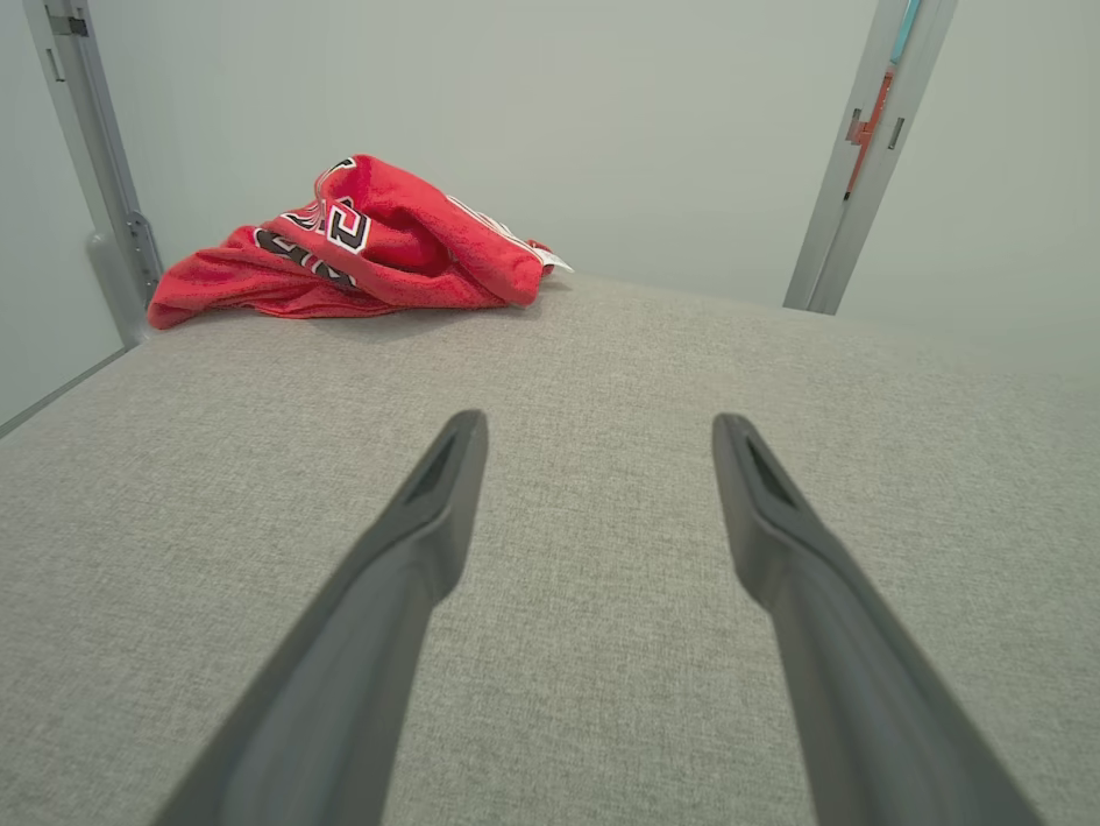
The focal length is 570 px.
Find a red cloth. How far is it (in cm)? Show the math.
Location: (387, 248)
Endpoints: (347, 159), (356, 316)
Size in the image = √((356 - 347)² + (316 - 159)²) = 157 px
Physical size ≈ 9.8 cm
Depth = focal length × physical size / size in the image = 570 × 9.8 / 157 = 35.6 cm
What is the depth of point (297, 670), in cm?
5.9
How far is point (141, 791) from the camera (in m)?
0.16
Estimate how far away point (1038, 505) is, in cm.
28.0
